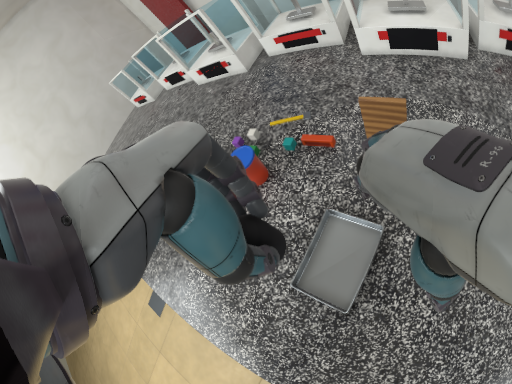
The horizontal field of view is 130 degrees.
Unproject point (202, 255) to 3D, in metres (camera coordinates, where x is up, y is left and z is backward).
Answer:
(-0.031, 0.026, -0.105)

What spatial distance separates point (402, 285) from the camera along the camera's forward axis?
408 millimetres

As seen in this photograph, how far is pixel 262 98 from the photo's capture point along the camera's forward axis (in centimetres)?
98.2

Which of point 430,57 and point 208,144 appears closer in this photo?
point 208,144

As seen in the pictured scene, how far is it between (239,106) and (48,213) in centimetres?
109.2

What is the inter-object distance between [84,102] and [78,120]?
0.815 feet

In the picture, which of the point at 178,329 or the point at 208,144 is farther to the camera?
the point at 178,329

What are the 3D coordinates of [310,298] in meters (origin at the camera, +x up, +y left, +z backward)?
(-0.267, -0.136, -0.510)

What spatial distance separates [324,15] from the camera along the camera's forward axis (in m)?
0.856

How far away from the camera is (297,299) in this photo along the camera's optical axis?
52.5 cm

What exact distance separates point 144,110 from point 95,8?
205.0cm

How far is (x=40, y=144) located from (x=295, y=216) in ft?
9.978

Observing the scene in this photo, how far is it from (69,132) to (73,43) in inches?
47.91

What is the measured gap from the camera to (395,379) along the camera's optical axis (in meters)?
0.307

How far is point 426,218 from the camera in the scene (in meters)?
0.071

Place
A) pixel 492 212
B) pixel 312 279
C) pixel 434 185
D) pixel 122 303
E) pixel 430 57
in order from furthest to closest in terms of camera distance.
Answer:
pixel 122 303 → pixel 430 57 → pixel 312 279 → pixel 434 185 → pixel 492 212

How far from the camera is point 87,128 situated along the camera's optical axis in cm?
227.9

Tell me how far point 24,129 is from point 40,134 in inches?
9.59

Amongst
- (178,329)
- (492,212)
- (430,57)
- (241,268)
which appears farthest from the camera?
(178,329)

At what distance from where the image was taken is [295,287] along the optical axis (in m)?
0.514

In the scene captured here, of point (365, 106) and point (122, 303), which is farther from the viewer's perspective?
point (122, 303)

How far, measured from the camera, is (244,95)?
1.075 metres

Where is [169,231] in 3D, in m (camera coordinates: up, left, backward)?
(-0.018, 0.039, -0.095)
